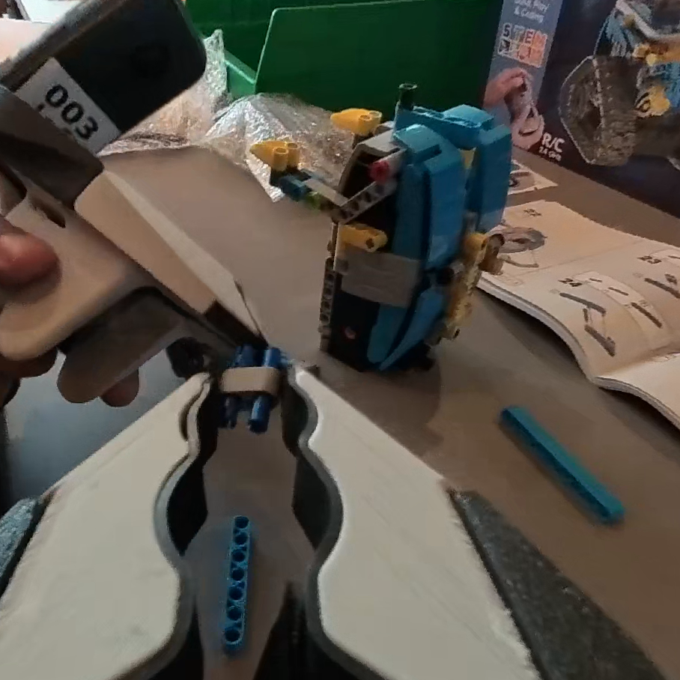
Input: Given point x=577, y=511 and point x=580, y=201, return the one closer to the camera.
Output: Point x=577, y=511.
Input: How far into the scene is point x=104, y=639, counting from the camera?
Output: 64 mm.
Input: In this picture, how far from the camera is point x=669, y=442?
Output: 311 mm.
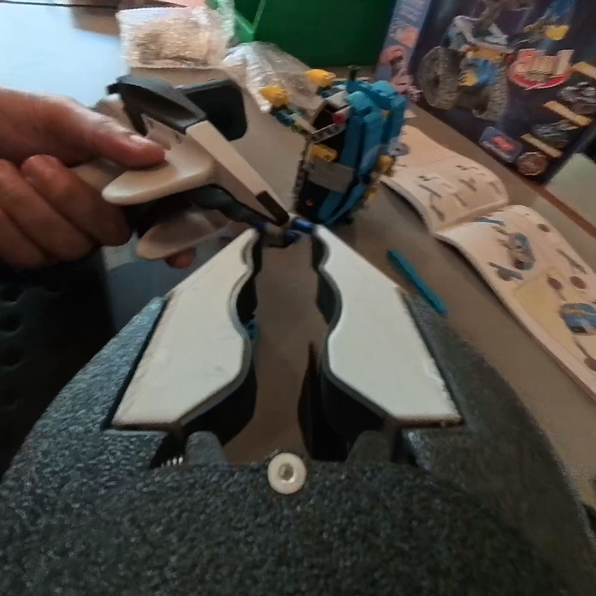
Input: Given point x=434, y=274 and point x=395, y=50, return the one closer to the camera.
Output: Point x=434, y=274.
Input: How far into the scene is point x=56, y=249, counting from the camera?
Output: 162 mm.
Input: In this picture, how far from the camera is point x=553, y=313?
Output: 298 mm.
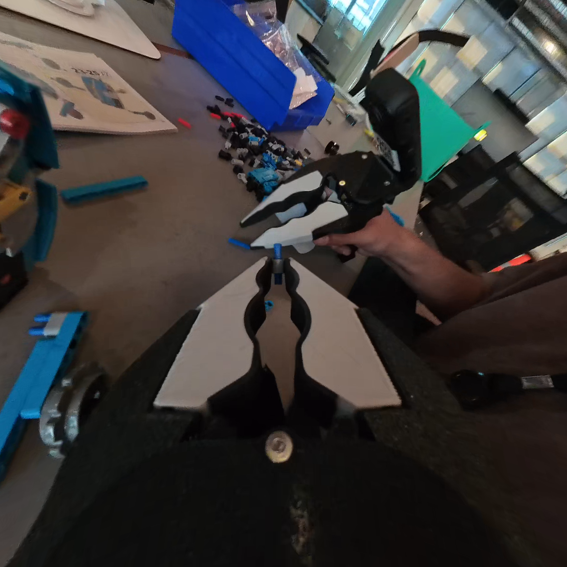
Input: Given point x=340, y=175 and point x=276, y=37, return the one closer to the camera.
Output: Point x=340, y=175.
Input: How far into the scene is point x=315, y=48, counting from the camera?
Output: 1470 mm.
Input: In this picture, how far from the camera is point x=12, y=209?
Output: 99 mm.
